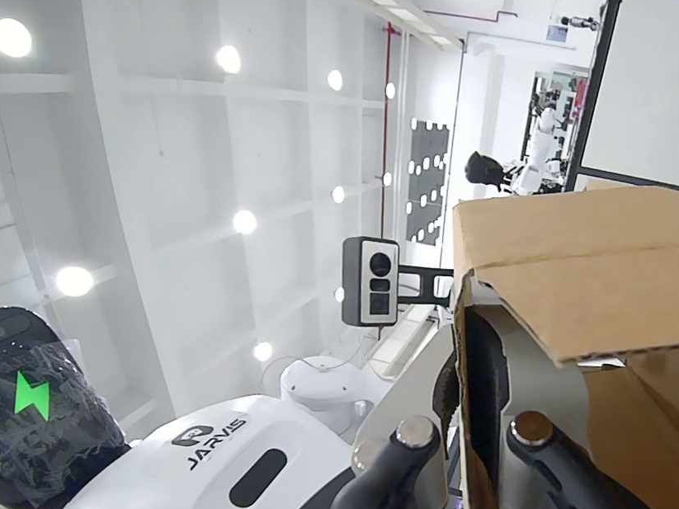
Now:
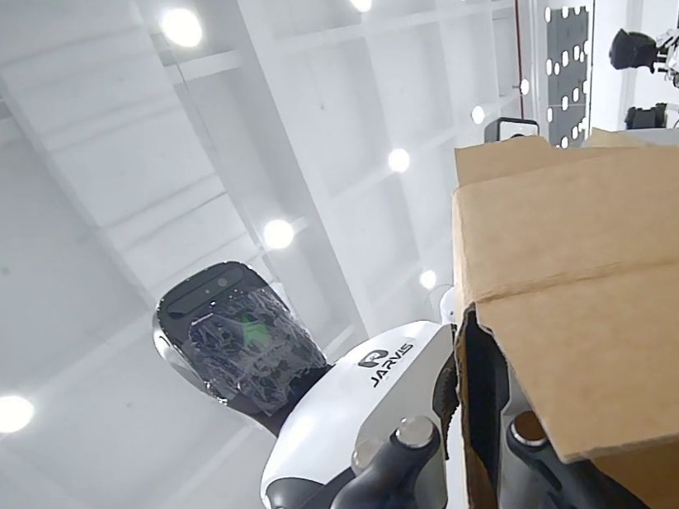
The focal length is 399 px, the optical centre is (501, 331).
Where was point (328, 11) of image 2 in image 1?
[190, 63]
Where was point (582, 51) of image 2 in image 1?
[441, 161]
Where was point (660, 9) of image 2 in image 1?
[506, 142]
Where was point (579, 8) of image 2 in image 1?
[441, 125]
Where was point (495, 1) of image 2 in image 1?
[366, 99]
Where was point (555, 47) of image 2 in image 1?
[418, 152]
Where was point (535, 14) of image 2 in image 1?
[402, 120]
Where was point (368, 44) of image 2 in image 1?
[228, 103]
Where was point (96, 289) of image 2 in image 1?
out of view
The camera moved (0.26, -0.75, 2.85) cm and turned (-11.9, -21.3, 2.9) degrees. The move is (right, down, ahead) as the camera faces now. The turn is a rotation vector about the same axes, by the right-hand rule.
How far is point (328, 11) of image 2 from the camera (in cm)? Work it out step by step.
Match in image 1: (190, 63)
Lens distortion: too large to triangulate
Depth ~ 372.3 cm
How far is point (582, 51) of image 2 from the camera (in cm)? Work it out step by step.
Match in image 1: (441, 161)
Lens distortion: too large to triangulate
Depth ~ 708.4 cm
